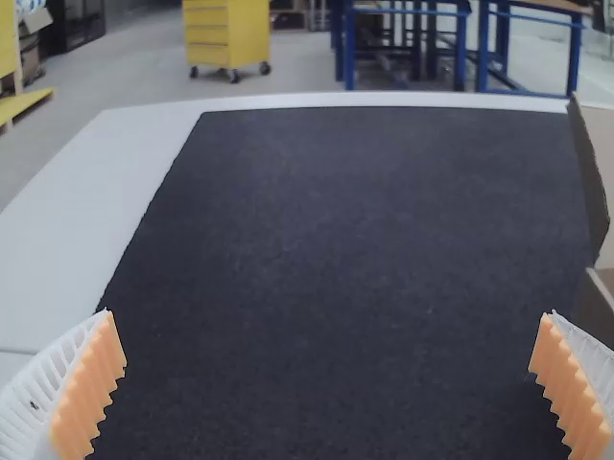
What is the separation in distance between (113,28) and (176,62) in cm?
344.9

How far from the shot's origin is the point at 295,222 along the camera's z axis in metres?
0.56

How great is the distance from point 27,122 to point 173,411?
180.45 inches

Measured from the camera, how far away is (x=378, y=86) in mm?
3886

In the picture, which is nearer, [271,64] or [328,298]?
[328,298]

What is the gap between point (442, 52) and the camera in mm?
4336

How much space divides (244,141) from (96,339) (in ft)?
2.29

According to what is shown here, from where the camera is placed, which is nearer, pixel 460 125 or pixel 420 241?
pixel 420 241

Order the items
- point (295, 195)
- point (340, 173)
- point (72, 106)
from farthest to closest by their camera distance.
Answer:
point (72, 106)
point (340, 173)
point (295, 195)

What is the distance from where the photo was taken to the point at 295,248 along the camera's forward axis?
51.1 cm

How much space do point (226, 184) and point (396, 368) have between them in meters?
0.36

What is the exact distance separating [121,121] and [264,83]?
3530mm

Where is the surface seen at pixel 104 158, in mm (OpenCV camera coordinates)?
(-359, -128, 761)

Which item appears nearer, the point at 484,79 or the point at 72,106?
the point at 484,79

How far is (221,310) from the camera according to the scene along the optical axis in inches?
16.90

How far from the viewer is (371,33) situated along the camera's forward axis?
4846 mm

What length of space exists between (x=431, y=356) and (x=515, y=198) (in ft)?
1.00

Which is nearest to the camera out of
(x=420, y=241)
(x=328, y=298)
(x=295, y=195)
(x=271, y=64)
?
(x=328, y=298)

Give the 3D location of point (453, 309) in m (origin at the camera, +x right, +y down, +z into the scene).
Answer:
(0.101, 0.058, 0.426)

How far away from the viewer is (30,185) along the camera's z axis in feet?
2.27

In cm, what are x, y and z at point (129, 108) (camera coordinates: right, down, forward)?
(-42.6, -27.6, 101.4)

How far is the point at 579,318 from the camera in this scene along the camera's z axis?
0.32 m

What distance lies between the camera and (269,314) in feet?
1.39
